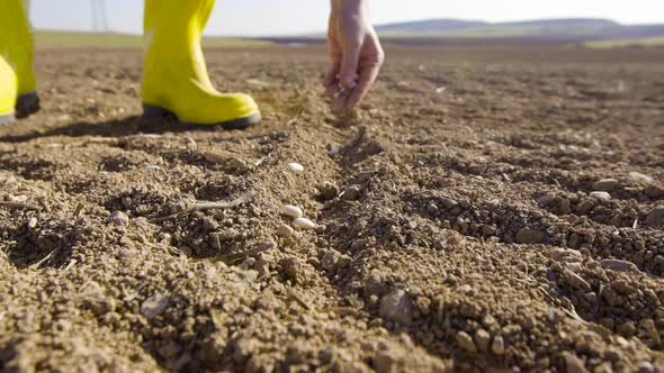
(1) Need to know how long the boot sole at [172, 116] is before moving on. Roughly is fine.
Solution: Approx. 27 cm.
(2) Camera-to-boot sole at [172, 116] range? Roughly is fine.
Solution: Approx. 161 cm.
